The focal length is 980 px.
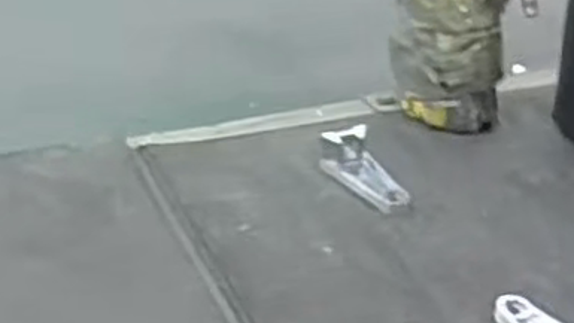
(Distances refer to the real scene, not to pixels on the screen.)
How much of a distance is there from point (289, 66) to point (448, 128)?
0.286 metres

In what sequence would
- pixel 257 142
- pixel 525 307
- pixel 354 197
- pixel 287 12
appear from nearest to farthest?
pixel 525 307, pixel 354 197, pixel 257 142, pixel 287 12

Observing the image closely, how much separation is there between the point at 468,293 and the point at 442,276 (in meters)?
0.027

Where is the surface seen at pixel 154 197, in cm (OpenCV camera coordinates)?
(-10.3, 2.8, 77.6)

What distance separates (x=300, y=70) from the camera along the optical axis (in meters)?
1.097

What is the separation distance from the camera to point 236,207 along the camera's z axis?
77.5 centimetres

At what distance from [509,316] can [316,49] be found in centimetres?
58.9

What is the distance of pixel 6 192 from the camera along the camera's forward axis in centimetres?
76.4

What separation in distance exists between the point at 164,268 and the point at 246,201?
0.360ft

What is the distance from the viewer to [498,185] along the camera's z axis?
813 millimetres

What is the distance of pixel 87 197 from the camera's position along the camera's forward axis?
2.519 ft

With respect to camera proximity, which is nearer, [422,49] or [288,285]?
[288,285]

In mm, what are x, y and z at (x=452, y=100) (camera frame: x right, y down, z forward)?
(149, -55, 878)

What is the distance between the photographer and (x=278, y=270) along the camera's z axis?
0.702 meters

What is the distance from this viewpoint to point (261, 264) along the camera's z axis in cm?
70.7

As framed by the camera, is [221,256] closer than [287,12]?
Yes

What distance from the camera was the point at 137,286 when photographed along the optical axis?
682 mm

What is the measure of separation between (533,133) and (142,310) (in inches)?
16.50

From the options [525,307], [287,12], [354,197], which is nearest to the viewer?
[525,307]

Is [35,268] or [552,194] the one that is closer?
[35,268]

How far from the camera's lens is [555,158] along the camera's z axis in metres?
0.855

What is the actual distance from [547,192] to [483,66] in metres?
0.136

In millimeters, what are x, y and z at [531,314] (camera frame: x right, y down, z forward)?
(164, 103, 651)
